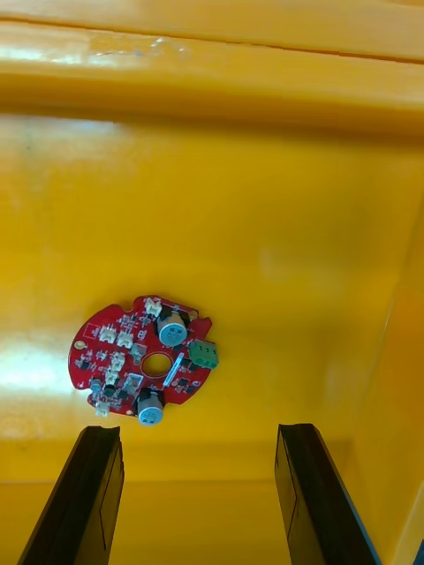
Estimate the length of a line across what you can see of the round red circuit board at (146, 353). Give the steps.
Real size ≈ 8.6 cm
Edge pixels: (69, 375), (204, 338)
Apparent size = sqrt((204 - 69)^2 + (375 - 338)^2) = 140 px
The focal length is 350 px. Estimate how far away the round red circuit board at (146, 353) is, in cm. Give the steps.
Distance from the camera = focal length * real size / apparent size = 350 * 8.6 / 140 = 21.5 cm
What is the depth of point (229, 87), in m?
0.119
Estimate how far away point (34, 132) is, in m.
0.176
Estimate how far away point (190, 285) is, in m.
0.213
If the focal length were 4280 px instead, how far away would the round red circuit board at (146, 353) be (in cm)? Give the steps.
Distance from the camera = focal length * real size / apparent size = 4280 * 8.6 / 140 = 262.9 cm
